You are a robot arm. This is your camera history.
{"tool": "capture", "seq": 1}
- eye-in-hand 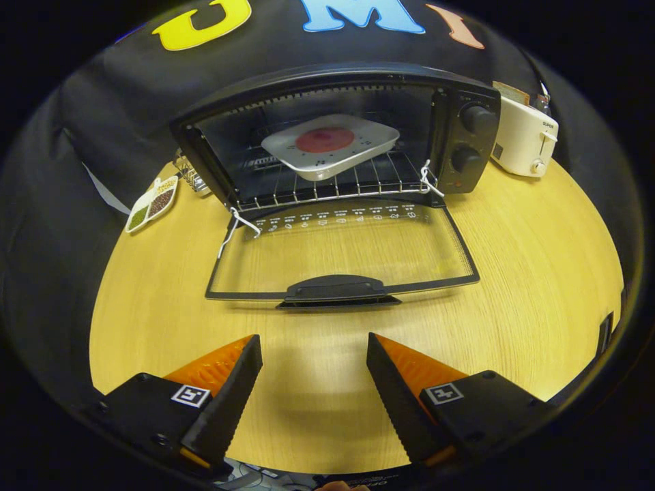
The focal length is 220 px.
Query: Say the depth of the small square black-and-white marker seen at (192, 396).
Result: Approximately 0.055 meters
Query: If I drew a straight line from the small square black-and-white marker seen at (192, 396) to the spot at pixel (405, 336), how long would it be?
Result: Approximately 0.180 meters
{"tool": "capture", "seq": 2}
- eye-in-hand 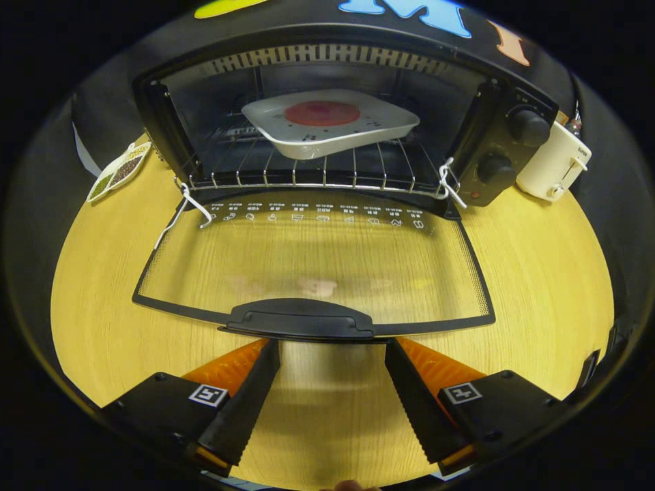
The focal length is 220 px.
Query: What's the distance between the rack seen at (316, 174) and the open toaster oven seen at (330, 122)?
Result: Approximately 0.060 meters
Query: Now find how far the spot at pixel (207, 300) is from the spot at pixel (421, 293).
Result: Approximately 0.184 meters
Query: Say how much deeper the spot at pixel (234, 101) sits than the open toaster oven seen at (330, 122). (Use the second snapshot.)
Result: Approximately 0.044 meters
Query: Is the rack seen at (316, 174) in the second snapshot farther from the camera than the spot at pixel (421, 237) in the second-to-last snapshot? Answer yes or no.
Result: No
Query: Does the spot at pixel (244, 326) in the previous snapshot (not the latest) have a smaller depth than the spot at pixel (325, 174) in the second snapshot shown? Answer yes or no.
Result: No
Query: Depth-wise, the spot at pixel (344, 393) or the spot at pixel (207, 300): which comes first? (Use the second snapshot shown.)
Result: The spot at pixel (344, 393)
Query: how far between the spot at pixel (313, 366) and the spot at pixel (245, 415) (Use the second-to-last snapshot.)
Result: Approximately 0.097 meters
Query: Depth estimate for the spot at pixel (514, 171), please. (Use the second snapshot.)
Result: Approximately 0.140 meters
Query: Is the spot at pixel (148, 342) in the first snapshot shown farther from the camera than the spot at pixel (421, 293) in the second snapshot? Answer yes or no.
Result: Yes
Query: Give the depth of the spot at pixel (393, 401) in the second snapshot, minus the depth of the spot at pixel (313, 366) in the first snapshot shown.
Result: -0.056 meters
